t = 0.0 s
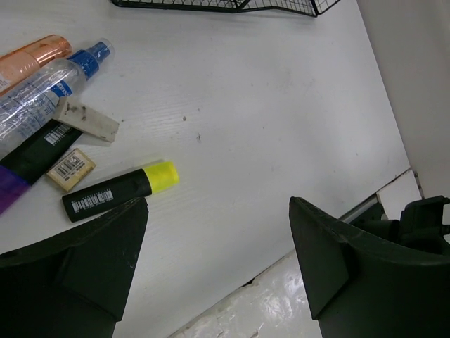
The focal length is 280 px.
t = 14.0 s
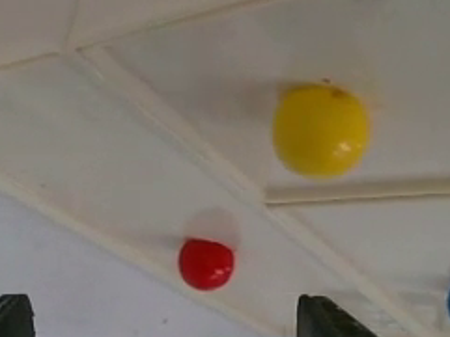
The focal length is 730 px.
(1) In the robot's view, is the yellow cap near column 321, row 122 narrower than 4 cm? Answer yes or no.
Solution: Yes
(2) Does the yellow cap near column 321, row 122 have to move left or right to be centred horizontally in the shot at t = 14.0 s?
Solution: Left
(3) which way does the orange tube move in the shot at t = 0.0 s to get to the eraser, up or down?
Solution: Down
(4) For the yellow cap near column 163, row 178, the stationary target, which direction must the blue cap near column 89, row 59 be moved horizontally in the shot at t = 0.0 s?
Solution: Right
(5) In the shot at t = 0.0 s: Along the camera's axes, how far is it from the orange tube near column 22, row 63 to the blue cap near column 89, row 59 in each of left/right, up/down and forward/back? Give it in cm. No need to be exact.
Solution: 5 cm to the right, 1 cm up and 2 cm forward
